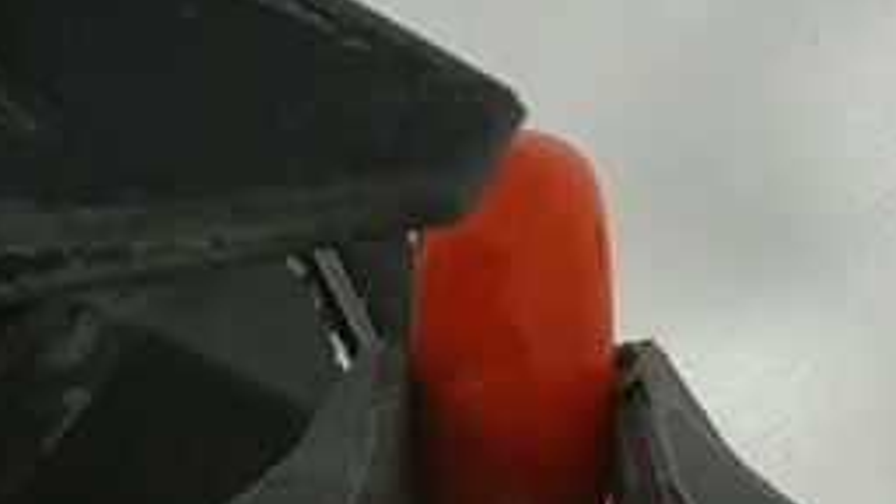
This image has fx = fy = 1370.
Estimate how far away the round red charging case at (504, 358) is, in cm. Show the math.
Physical span ≈ 2.0 cm
Endpoints: (411, 358), (617, 358)
Apparent span = 617 - 411 = 206 px
Depth = focal length · physical span / apparent span = 1370 · 2.0 / 206 = 13.3 cm
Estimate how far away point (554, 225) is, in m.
0.13
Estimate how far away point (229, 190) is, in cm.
10.3
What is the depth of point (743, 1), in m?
0.38
